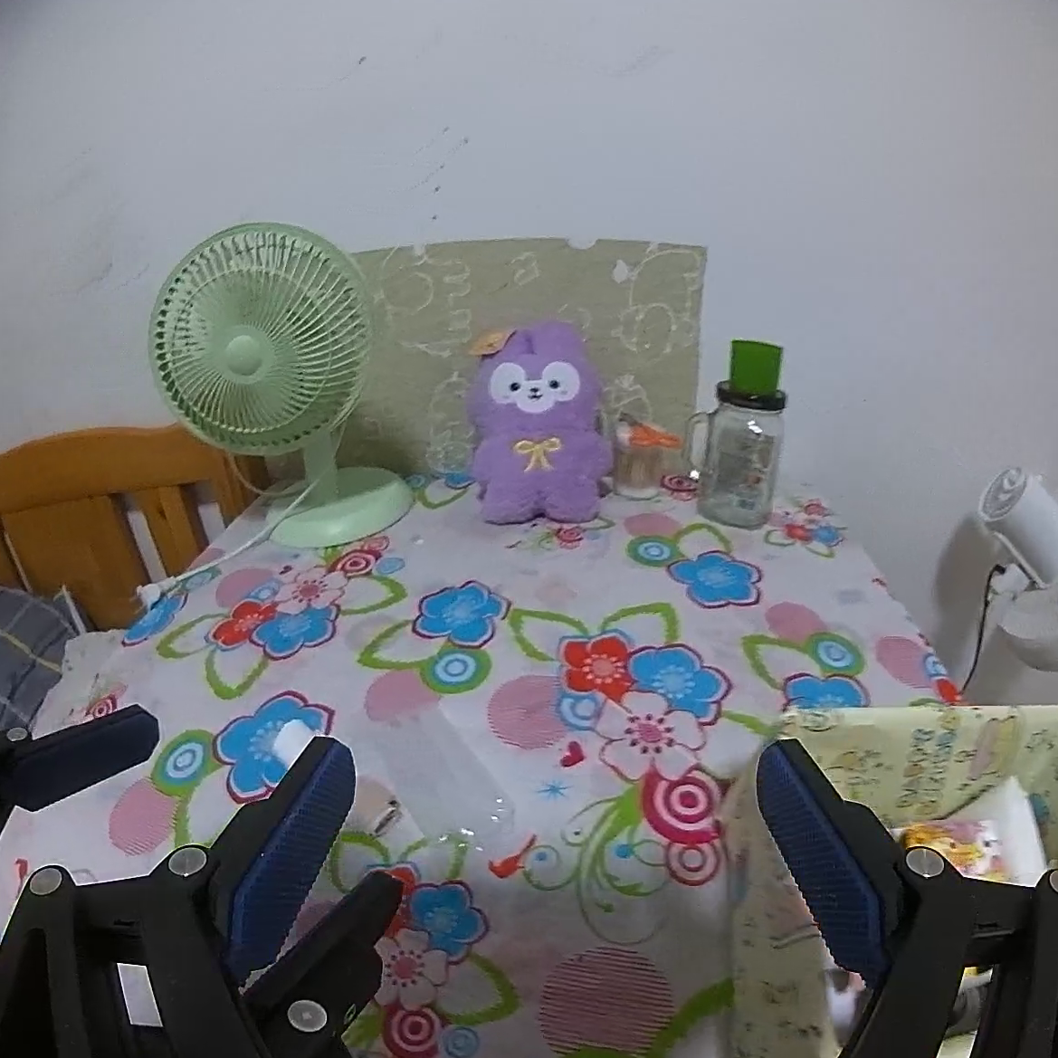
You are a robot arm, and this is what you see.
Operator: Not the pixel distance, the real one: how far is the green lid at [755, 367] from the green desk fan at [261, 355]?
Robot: Looks like 43.9 centimetres.
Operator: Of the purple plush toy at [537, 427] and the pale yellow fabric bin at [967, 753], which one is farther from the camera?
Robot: My answer is the purple plush toy.
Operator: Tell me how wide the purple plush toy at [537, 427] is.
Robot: It measures about 12.7 centimetres.
